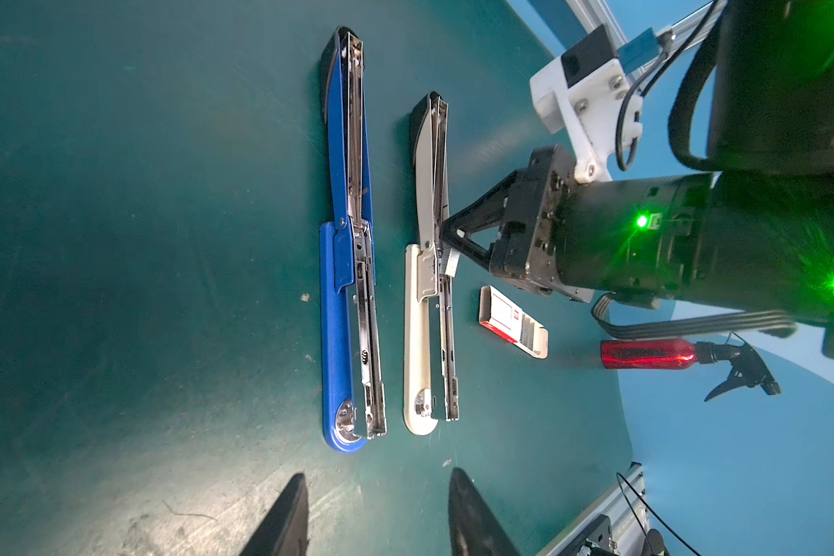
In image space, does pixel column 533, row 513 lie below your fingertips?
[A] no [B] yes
[B]

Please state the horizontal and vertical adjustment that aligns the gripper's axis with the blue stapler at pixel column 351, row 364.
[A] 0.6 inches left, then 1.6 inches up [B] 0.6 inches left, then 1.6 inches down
[B]

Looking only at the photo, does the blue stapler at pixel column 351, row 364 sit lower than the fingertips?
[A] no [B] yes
[A]

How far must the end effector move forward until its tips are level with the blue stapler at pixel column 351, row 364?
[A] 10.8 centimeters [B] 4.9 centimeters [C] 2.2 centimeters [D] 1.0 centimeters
[A]

